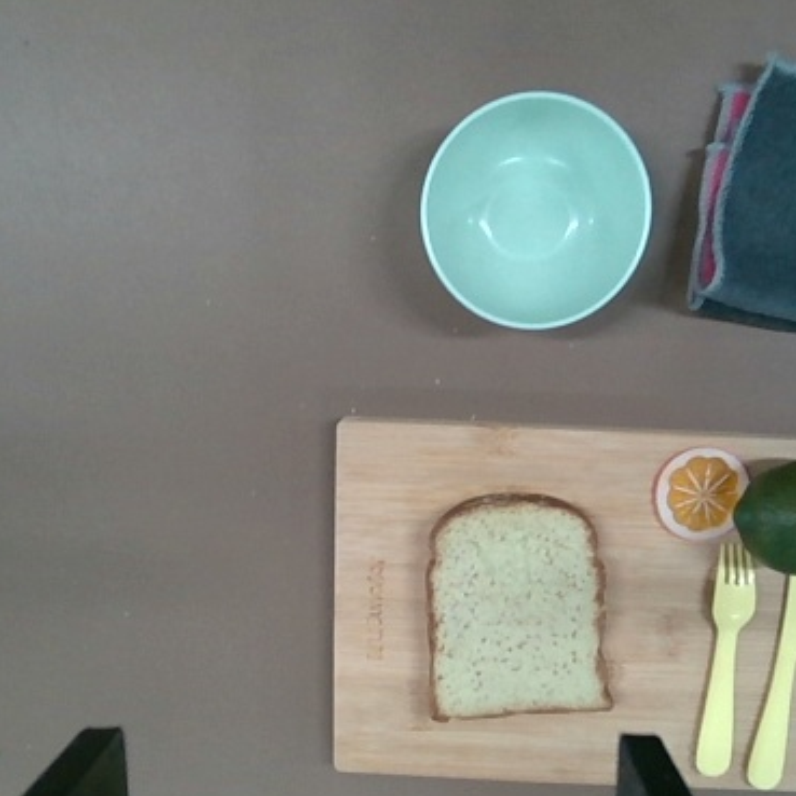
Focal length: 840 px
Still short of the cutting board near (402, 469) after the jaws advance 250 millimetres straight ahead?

yep

